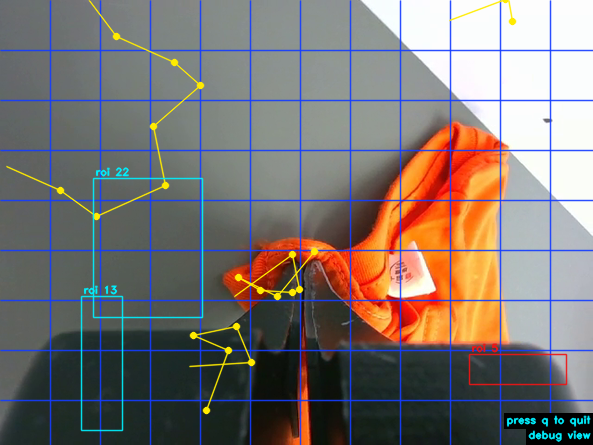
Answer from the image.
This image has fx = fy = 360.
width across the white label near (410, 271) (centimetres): 2
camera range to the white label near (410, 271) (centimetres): 17
